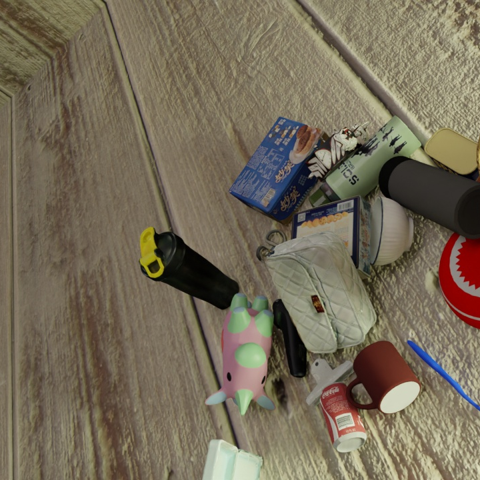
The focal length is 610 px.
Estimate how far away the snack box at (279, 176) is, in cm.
129.6
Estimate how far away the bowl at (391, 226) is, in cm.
104.1
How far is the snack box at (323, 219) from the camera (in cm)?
107.3
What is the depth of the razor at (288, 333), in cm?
108.6
